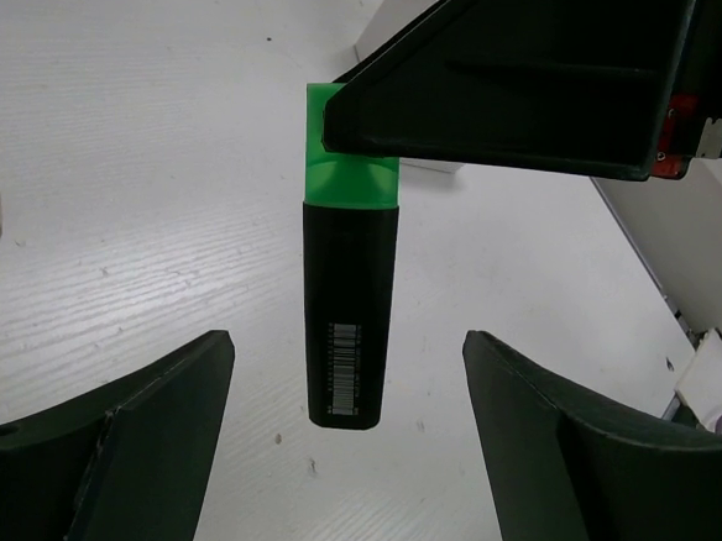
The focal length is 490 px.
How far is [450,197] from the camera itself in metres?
0.469

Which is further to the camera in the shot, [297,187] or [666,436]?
[297,187]

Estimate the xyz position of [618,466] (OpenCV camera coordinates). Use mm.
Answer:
(32, 24, 58)

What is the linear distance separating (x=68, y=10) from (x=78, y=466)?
0.356 m

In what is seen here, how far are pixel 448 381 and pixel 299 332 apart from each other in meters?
0.129

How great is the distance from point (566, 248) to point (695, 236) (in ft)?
0.834

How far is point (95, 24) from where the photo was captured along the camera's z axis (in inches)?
13.01

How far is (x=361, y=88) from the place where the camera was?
12.2 centimetres

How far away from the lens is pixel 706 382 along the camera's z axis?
0.601 metres

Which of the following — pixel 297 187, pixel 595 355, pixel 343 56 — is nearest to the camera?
pixel 297 187

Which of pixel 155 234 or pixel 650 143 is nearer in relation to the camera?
pixel 650 143

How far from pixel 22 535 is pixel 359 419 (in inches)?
4.14

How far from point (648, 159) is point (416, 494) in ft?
0.884

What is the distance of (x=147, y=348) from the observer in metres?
0.262

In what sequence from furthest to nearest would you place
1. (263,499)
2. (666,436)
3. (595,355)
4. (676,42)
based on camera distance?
(595,355)
(263,499)
(676,42)
(666,436)

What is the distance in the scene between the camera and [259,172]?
35.5 centimetres

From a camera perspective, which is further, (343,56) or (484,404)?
(343,56)

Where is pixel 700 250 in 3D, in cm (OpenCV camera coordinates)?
(47.3, -2.8, 66.4)

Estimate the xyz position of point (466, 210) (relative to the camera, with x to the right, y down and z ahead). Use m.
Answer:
(0.104, -0.059, 0.476)

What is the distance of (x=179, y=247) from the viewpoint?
11.70 inches

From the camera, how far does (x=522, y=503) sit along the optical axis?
0.094m

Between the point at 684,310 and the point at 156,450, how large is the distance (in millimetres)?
800

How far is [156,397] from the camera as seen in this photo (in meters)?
0.096
